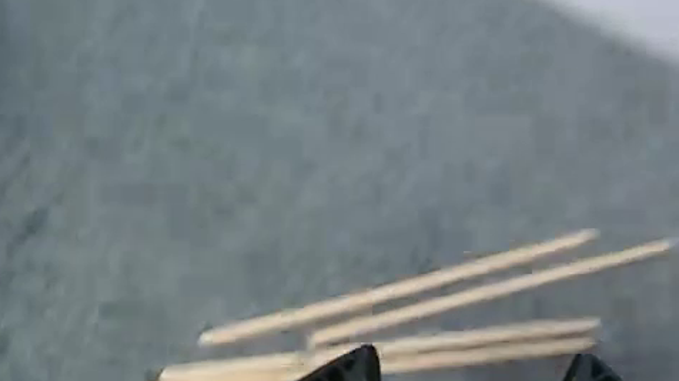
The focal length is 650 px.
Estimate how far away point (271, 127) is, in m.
0.31
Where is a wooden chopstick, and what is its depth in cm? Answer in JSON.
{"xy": [363, 300], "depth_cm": 28.4}
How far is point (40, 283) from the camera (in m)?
0.27
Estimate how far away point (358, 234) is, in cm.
29.5
